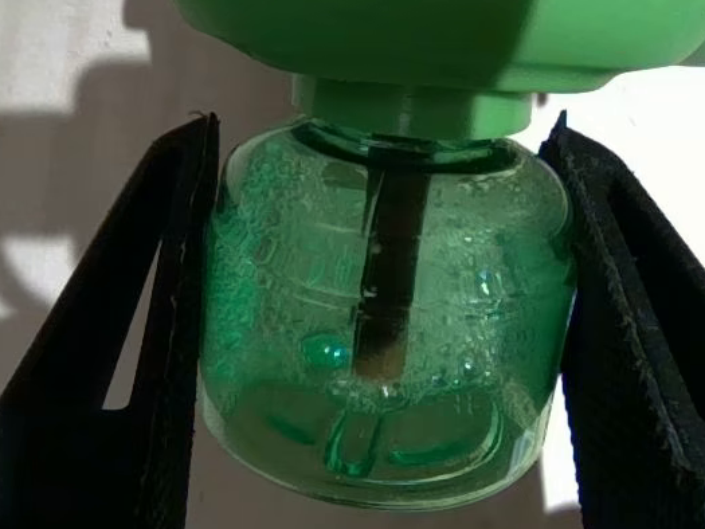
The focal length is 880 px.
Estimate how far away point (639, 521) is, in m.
0.08
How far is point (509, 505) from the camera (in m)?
0.18
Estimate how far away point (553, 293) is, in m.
0.10
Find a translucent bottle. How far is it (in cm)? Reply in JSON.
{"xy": [390, 258], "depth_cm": 10.2}
